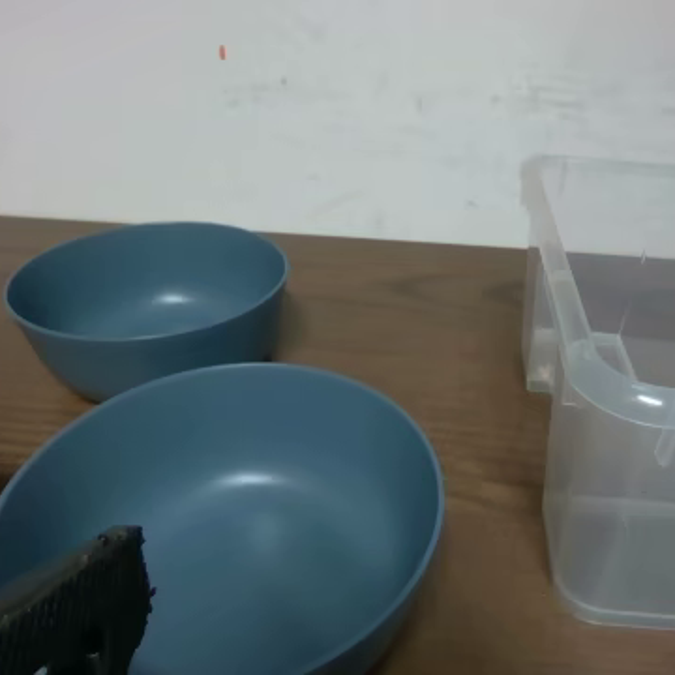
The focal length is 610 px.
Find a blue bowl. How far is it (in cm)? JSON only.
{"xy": [145, 302], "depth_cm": 46.1}
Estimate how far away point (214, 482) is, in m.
0.313
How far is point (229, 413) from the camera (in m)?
0.312
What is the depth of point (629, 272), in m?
0.435
